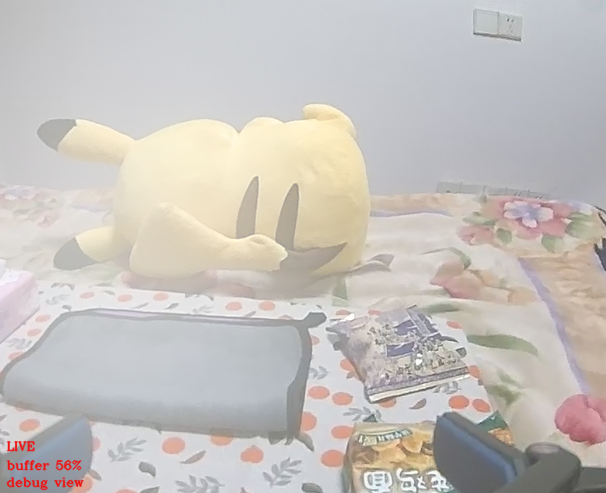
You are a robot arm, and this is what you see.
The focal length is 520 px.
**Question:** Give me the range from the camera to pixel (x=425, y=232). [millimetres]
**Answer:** 904mm

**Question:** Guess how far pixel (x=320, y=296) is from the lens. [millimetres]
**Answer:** 720mm

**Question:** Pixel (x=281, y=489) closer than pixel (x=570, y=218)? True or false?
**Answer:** true

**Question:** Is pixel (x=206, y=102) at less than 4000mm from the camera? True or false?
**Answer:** true

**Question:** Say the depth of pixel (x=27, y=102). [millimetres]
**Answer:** 1773mm

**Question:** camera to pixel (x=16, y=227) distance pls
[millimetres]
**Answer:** 893mm

